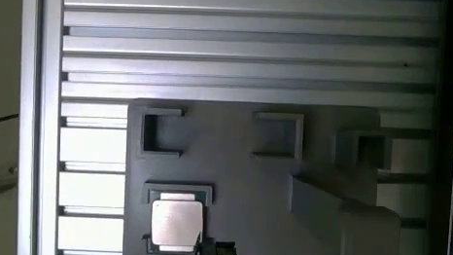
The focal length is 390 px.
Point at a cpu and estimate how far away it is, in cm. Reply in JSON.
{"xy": [175, 224], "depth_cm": 31.8}
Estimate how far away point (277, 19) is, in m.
0.332
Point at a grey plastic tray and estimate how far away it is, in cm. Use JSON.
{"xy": [252, 176], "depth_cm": 33.1}
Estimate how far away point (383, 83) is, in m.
0.332
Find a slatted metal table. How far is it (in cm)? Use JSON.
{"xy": [243, 19], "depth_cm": 33.3}
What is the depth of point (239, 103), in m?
0.330
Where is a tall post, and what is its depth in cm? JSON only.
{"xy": [331, 209], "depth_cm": 22.2}
